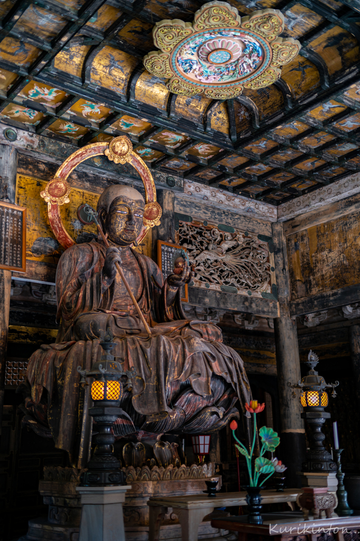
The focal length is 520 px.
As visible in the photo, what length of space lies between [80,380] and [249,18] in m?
3.18

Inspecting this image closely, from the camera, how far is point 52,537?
155 inches

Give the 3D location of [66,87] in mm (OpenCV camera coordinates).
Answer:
(-1074, -1734, 4926)

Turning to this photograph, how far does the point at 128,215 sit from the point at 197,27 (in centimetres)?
196

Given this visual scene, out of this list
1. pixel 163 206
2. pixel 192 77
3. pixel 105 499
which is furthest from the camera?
pixel 163 206

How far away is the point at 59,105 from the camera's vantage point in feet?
17.5

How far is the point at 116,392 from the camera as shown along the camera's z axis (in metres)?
3.37

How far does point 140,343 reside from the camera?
4.36m

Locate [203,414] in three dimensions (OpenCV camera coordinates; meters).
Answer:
(0.20, 1.25, 4.49)

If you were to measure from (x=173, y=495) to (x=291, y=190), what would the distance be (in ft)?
14.6

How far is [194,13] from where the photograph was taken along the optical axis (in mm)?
4254

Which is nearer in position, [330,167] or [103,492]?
[103,492]

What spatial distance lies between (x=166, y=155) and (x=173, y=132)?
1.52ft

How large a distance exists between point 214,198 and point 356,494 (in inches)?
160

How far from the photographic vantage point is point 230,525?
295 cm

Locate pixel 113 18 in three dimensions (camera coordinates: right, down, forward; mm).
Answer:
(-556, -2123, 4363)

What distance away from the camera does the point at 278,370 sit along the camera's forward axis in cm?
680

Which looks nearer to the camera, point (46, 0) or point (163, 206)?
point (46, 0)

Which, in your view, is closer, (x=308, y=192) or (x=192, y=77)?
(x=192, y=77)

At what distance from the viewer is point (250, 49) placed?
14.9ft

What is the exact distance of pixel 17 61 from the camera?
4.72m

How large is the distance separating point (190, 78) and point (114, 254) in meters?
1.81

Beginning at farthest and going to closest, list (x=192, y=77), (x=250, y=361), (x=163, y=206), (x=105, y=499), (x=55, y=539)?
(x=250, y=361) → (x=163, y=206) → (x=192, y=77) → (x=55, y=539) → (x=105, y=499)
